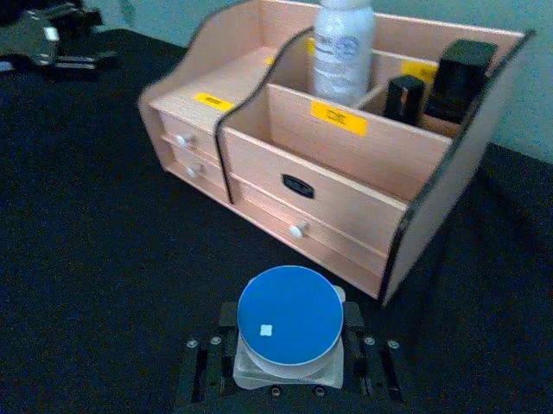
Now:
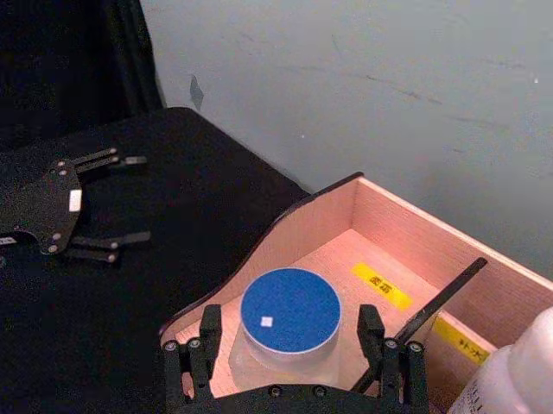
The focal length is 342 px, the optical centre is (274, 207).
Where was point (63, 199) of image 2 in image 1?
[42, 33]
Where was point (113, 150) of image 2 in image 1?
[71, 4]
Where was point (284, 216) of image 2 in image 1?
[212, 15]
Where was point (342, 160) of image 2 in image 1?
hidden
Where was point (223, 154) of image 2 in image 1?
[162, 53]
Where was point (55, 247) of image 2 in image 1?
[45, 61]
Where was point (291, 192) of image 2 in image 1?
hidden
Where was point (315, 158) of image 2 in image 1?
hidden
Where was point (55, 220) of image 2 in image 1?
[40, 45]
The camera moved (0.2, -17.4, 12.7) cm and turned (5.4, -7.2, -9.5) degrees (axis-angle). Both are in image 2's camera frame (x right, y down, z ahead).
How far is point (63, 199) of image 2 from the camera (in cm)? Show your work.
In image 1: (42, 33)
Lens distortion: small
Corrected for the turn = (42, 33) rotated by (-5.4, 7.2, 9.5) degrees = (133, 53)
Disparity in y = 53 − 199 = -146 px
Pixels from centre = 53 − 207 = -154 px
Depth = (focal length × move down − pixels from centre × move ahead) ÷ disparity = (342 × (-17.4) − (-154) × 12.7) ÷ (-146) = (-5950.8 − (-1955.8)) ÷ (-146) = -3995 ÷ (-146) = 27.4 cm
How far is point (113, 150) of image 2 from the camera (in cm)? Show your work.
In image 1: (71, 4)
Lens distortion: small
Corrected for the turn = (71, 4) rotated by (-5.4, 7.2, 9.5) degrees = (163, 31)
Disparity in y = 31 − 150 = -119 px
Pixels from centre = 31 − 207 = -176 px
Depth = (focal length × move down − pixels from centre × move ahead) ÷ disparity = (342 × (-17.4) − (-176) × 12.7) ÷ (-119) = (-5950.8 − (-2235.2)) ÷ (-119) = -3715.6 ÷ (-119) = 31.2 cm
